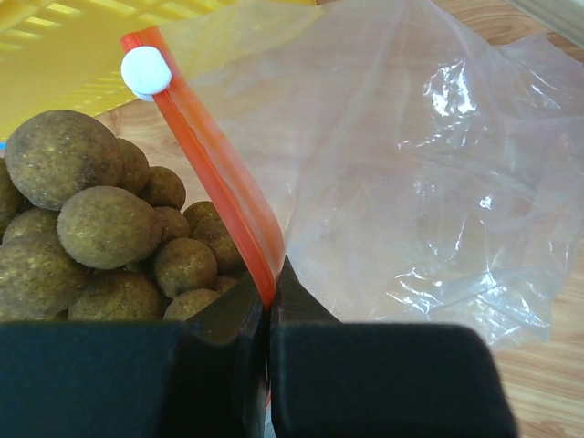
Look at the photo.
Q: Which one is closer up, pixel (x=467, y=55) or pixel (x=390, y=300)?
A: That would be pixel (x=467, y=55).
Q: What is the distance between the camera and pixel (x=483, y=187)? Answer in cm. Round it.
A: Maybe 27 cm.
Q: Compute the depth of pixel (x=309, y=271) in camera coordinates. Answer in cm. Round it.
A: I'd say 35 cm.
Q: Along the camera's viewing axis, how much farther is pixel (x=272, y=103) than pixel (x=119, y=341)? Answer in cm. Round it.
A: By about 29 cm.
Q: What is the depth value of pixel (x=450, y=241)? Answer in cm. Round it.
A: Looks like 29 cm.
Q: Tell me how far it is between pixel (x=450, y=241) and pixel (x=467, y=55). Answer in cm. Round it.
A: About 14 cm apart.
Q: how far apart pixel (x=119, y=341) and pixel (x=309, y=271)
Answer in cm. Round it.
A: About 33 cm apart.
